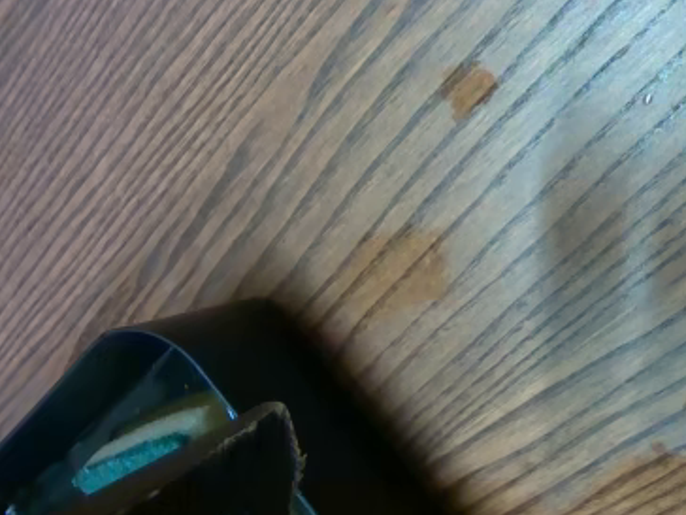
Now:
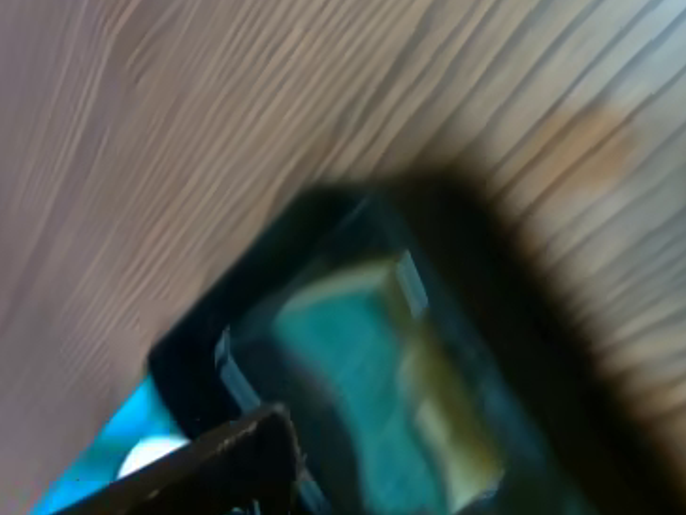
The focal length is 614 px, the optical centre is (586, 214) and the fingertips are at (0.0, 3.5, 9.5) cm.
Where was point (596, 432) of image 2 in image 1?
out of view
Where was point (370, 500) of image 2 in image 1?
out of view
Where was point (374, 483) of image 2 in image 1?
out of view
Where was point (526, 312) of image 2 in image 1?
[355, 434]
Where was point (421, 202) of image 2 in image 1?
[239, 333]
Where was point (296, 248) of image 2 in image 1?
[100, 397]
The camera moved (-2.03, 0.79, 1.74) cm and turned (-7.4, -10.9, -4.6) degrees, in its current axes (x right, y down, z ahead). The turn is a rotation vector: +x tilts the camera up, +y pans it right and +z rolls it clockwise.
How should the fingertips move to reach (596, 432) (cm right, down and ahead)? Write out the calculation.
In image 1: out of view, so can't triangulate
Depth ≈ 19.2 cm
Right of the camera = (x − centre x) × depth ÷ focal length = (596 − 586) × 19.2 ÷ 614 = 0.3 cm
Down from the camera = (y − centre y) × depth ÷ focal length = (432 − 214) × 19.2 ÷ 614 = 6.8 cm
Offset = (right, down, depth) − fingertips = (0.3, 6.8, 19.2) − (0.0, 3.5, 9.5) = (0.3, 3.3, 9.7) cm
Would the fingertips close on that exact spot? no
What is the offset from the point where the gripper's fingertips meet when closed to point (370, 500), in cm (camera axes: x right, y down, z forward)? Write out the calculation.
In image 1: out of view, so can't triangulate
Depth ≈ 27.6 cm
Right of the camera ≈ -9.8 cm
Down from the camera ≈ 13.0 cm
Offset = (right, down, depth) − fingertips = (-9.8, 13.0, 27.6) − (0.0, 3.5, 9.5) = (-9.8, 9.5, 18.1) cm
Would the fingertips close on that exact spot? no
